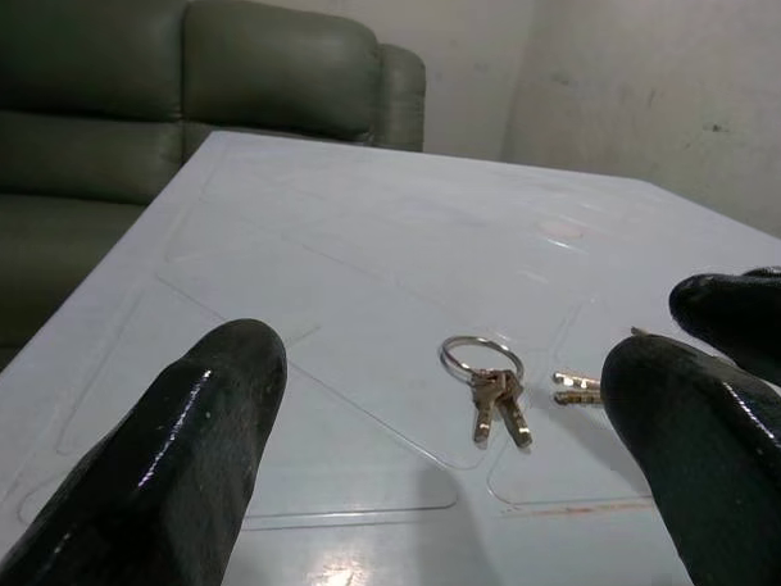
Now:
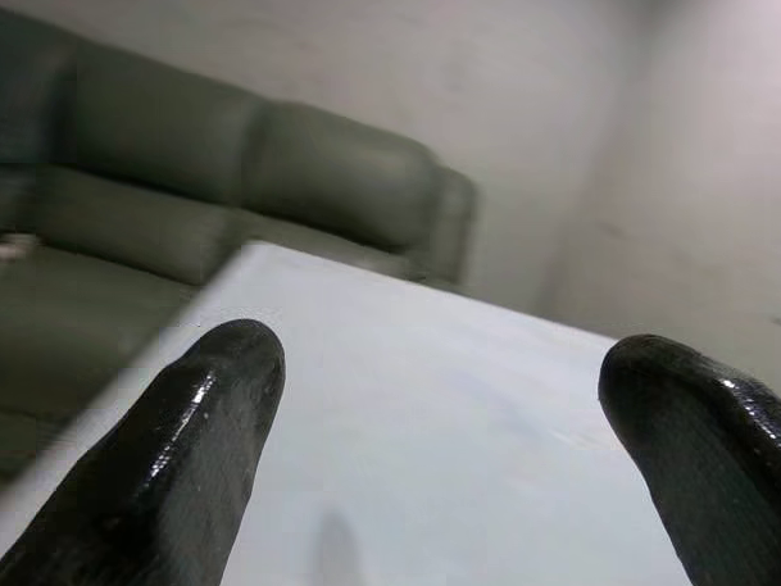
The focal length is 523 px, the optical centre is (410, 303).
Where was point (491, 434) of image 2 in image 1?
[457, 234]
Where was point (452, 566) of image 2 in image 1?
[430, 301]
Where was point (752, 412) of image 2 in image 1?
on the gripper
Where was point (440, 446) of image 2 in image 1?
[412, 244]
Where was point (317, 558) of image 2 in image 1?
[320, 303]
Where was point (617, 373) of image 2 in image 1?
on the gripper
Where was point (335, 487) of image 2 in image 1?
[326, 269]
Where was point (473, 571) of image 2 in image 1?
[448, 303]
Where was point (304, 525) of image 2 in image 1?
[305, 288]
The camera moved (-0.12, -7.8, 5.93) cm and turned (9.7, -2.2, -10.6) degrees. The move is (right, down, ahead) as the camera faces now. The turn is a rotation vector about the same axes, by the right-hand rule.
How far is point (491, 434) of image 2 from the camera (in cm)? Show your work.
Same point in image 1: (457, 234)
Lens distortion: small
Corrected for the turn = (457, 234) rotated by (-9.7, 2.2, 10.6) degrees = (481, 334)
Parallax in y = 334 − 434 = -100 px
Pixels from centre = 334 − 303 = 31 px
Depth = (focal length × move down − pixels from centre × move ahead) ÷ parallax = (523 × (-7.8) − 31 × 5.93) ÷ (-100) = (-4079.4 − 183.83) ÷ (-100) = -4263.23 ÷ (-100) = 42.6 cm
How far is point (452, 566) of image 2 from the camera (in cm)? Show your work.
Same point in image 1: (430, 301)
Lens distortion: small
Corrected for the turn = (430, 301) rotated by (-9.7, 2.2, 10.6) degrees = (442, 396)
Parallax in y = 396 − 566 = -170 px
Pixels from centre = 396 − 303 = 93 px
Depth = (focal length × move down − pixels from centre × move ahead) ÷ parallax = (523 × (-7.8) − 93 × 5.93) ÷ (-170) = (-4079.4 − 551.49) ÷ (-170) = -4630.89 ÷ (-170) = 27.2 cm
